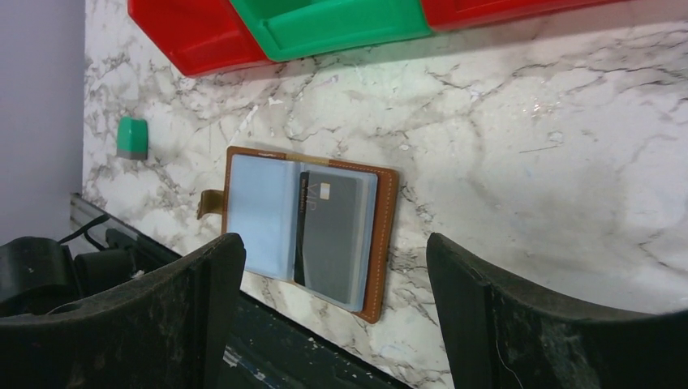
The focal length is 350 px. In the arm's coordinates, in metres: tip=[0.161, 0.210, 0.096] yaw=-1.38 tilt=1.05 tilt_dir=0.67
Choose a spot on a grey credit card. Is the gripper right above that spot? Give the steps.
Grey credit card: at (328, 231)
Where the gripper would land: (423, 227)
Error right in the picture ≈ -0.066 m
Error up in the picture ≈ -0.004 m
Picture right, in the arm's axes = (cos(yaw), sin(yaw)) = (cos(-1.38), sin(-1.38)) = (0.190, -0.982)
Picture up, in the arm's axes = (-sin(yaw), cos(yaw)) = (0.982, 0.190)
Move = error right · picture right + error up · picture up = -0.066 · (0.190, -0.982) + (-0.004) · (0.982, 0.190) = (-0.016, 0.064) m
Goal = tip + move = (0.161, 0.210) + (-0.016, 0.064) = (0.145, 0.274) m
Distance to move = √((-0.016)² + 0.064²) = 0.066 m
Lined up (within 0.02 m)? 0.066 ≥ 0.02, so no
